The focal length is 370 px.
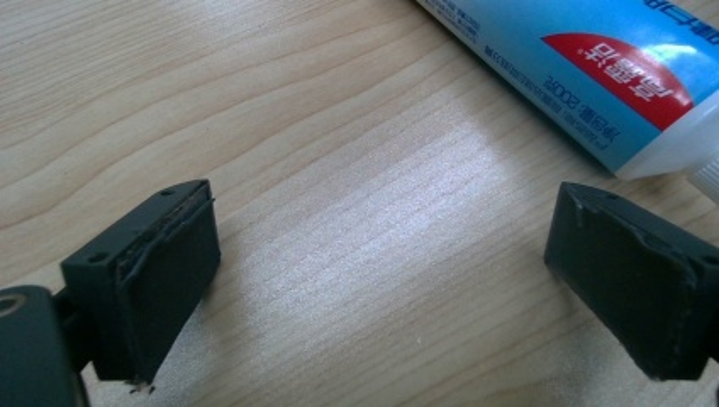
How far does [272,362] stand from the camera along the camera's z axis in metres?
0.091

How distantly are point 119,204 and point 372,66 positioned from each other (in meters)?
0.091

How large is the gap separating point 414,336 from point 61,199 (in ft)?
0.352

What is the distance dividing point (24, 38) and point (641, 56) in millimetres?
192

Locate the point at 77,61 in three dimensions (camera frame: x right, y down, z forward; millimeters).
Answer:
(-98, -49, 126)

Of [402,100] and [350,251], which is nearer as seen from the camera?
[350,251]

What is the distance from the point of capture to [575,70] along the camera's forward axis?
9.6 centimetres

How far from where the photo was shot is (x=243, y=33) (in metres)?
0.133

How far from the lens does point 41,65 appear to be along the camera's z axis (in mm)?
125

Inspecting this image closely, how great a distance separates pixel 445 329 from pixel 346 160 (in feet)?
0.184

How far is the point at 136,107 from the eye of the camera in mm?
119

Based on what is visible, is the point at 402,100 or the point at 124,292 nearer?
the point at 124,292

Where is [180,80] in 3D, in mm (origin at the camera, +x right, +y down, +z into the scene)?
(-61, -42, 124)

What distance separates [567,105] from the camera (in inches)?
4.00

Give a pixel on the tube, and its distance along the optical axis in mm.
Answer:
(585, 68), 94 mm

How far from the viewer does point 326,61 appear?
0.422 feet

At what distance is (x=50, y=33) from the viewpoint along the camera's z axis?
5.15 inches

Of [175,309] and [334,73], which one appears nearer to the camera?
[175,309]
